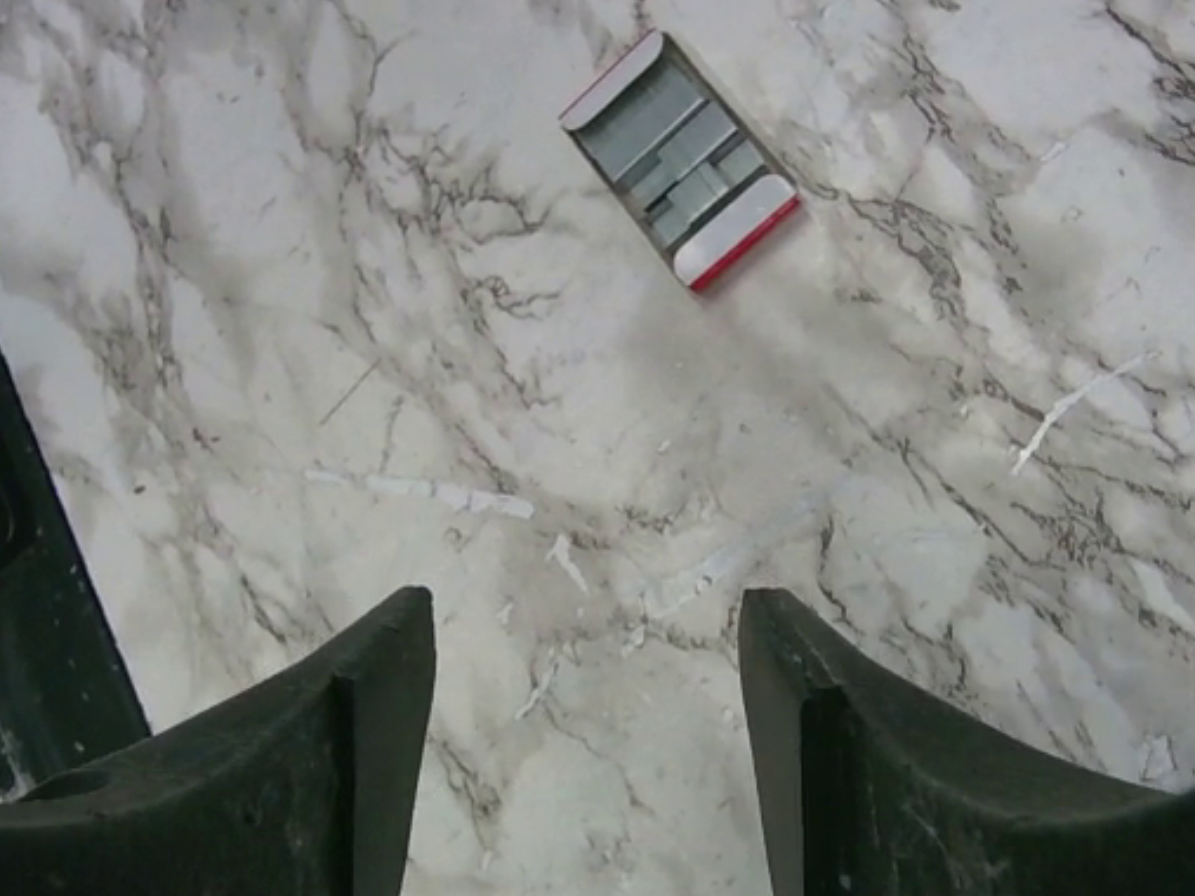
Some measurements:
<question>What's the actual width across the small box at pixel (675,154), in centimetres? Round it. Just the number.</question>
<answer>4</answer>
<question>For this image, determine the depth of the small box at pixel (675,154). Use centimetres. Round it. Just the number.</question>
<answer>27</answer>
